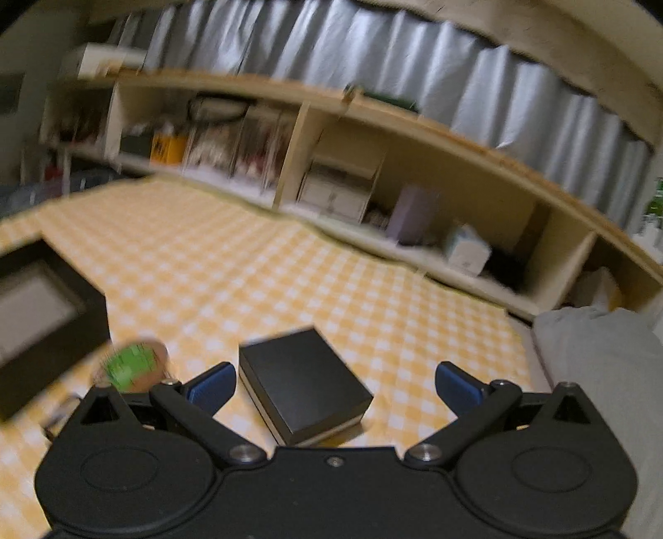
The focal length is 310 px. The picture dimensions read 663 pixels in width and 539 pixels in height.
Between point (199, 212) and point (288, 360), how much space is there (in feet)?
1.443

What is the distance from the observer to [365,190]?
71.6cm

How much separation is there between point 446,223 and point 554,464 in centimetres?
84.1

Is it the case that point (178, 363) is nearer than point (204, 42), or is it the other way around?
point (178, 363)

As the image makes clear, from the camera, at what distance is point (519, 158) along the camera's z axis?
0.749 m

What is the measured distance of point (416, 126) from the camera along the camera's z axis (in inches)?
20.70

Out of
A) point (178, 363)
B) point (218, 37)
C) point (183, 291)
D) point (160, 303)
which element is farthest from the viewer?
point (218, 37)

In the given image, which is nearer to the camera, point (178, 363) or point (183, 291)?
point (178, 363)

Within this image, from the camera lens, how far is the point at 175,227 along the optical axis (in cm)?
52.2

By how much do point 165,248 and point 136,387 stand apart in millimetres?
303

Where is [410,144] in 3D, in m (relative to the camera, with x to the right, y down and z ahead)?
(0.193, -0.385, 0.754)

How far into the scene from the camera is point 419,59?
0.703 metres

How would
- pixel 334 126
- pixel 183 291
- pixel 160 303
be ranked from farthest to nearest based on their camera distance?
pixel 334 126
pixel 183 291
pixel 160 303

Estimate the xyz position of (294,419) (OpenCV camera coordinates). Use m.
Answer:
(-0.038, 0.115, 0.248)

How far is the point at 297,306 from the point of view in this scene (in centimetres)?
45.3

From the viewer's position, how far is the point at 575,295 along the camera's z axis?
2.268ft

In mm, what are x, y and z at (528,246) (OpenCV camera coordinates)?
(566, -122, 785)

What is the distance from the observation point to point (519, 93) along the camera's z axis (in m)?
0.666

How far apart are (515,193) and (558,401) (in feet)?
2.819

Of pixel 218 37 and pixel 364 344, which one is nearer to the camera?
pixel 364 344

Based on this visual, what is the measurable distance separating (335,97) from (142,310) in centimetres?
52.1

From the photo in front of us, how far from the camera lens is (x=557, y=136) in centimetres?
68.4

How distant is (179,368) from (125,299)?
5.51 inches
